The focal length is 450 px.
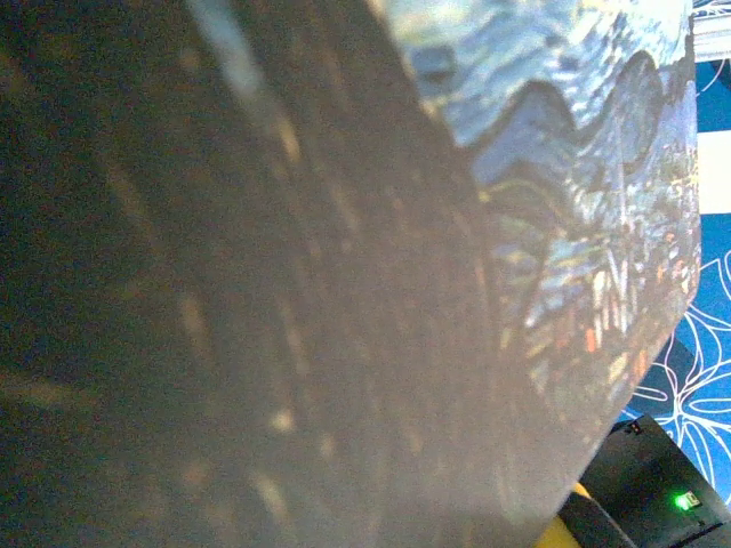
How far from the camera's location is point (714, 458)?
549 mm

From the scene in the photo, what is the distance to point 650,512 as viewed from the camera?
0.725 feet

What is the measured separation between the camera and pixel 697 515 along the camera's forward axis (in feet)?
0.703

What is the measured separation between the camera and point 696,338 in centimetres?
57.5

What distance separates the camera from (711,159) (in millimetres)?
596

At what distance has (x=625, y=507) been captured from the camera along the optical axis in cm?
22.6

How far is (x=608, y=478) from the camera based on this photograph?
0.236m

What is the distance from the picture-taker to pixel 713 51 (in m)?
0.598

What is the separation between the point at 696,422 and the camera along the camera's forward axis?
559 millimetres
